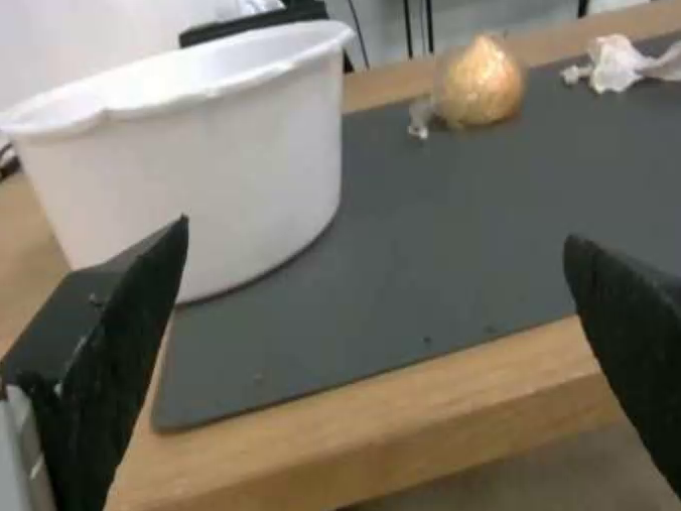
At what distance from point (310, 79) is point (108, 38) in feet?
1.992

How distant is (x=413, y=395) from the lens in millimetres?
204

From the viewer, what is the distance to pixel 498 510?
3.701 ft

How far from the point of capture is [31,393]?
73 mm

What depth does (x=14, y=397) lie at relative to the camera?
0.071 meters

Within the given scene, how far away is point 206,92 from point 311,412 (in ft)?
0.396

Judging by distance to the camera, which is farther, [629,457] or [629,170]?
[629,457]

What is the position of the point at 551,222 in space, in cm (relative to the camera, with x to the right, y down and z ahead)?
(12.4, -1.5, 28.8)

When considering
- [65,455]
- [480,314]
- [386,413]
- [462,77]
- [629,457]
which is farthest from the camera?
[629,457]

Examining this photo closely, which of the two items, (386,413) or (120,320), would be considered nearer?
(120,320)

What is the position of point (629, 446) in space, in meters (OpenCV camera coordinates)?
(0.709, 0.352, 1.204)

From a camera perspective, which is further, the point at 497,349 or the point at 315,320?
the point at 315,320

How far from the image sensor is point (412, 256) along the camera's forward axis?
0.930 feet

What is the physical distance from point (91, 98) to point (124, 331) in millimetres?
344

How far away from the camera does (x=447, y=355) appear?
0.217 meters

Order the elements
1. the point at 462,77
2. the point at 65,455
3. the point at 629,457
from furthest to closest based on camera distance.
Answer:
the point at 629,457
the point at 462,77
the point at 65,455

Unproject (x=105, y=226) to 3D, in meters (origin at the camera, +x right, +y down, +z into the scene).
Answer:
(-0.125, -0.012, 0.258)

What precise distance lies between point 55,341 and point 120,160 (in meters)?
0.175

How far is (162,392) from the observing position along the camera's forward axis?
0.227 m

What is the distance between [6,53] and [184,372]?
2.312 ft

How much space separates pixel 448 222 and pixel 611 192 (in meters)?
0.101

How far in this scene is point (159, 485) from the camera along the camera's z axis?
0.634ft

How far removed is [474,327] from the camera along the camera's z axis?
0.743 feet
